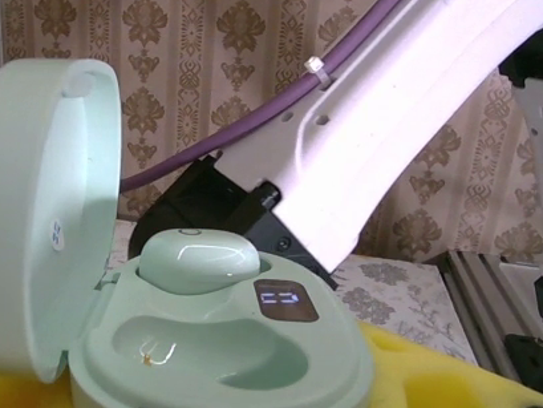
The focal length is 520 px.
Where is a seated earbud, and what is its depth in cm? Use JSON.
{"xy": [195, 259], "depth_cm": 8.3}
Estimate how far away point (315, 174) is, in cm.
20.4
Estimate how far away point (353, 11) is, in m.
0.690
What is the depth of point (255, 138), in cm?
23.0
